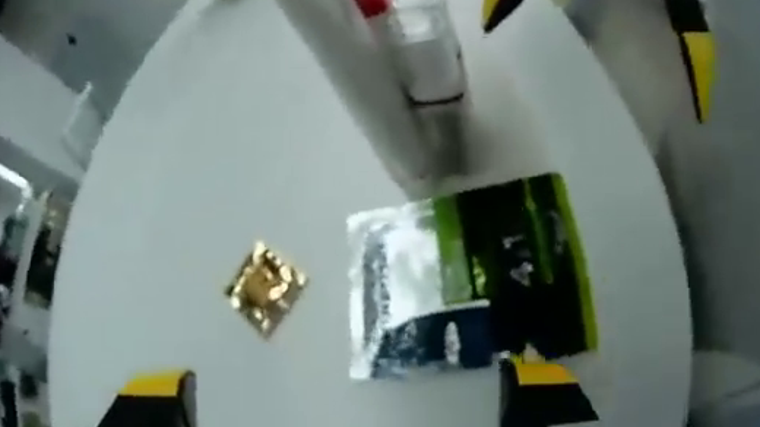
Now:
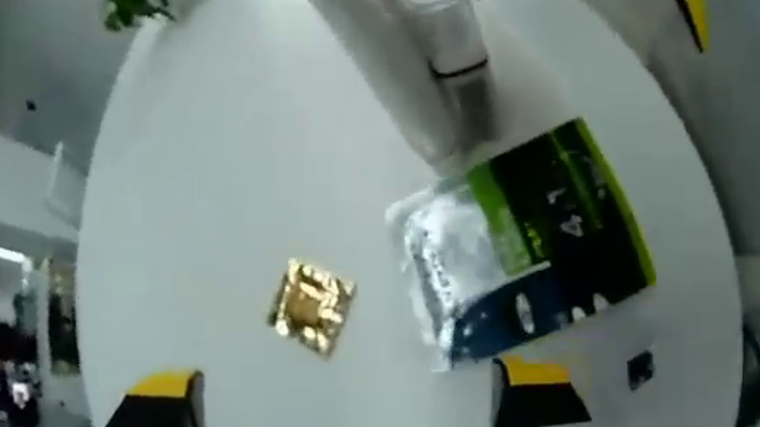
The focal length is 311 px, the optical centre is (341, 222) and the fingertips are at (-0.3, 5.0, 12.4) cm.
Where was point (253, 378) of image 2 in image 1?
[200, 343]
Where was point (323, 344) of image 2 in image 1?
[266, 325]
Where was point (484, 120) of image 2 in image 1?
[458, 154]
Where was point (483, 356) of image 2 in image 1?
[404, 372]
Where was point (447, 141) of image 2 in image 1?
[417, 166]
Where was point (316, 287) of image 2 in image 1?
[274, 272]
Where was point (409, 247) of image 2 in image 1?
[362, 256]
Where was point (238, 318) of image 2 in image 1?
[199, 288]
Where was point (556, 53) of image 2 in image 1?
[553, 106]
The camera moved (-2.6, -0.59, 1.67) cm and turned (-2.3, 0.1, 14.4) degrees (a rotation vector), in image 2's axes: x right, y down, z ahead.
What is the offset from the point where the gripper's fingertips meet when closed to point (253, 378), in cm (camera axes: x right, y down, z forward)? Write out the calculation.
Same point in image 1: (200, 343)
Lens distortion: too large to triangulate
Estimated depth ≈ 24.9 cm
Right of the camera ≈ -8.0 cm
Down from the camera ≈ 14.1 cm
From the fingertips = (right, down, depth) − fingertips = (-8.0, 14.1, 24.9) − (-0.3, 5.0, 12.4) = (-7.7, 9.1, 12.5) cm
Between the fingers? no
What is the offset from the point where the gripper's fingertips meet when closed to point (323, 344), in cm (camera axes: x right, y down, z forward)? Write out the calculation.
Same point in image 1: (266, 325)
Lens distortion: too large to triangulate
Estimated depth ≈ 22.1 cm
Right of the camera ≈ -1.3 cm
Down from the camera ≈ 9.2 cm
From the fingertips = (right, down, depth) − fingertips = (-1.3, 9.2, 22.1) − (-0.3, 5.0, 12.4) = (-1.0, 4.2, 9.7) cm
Between the fingers? no
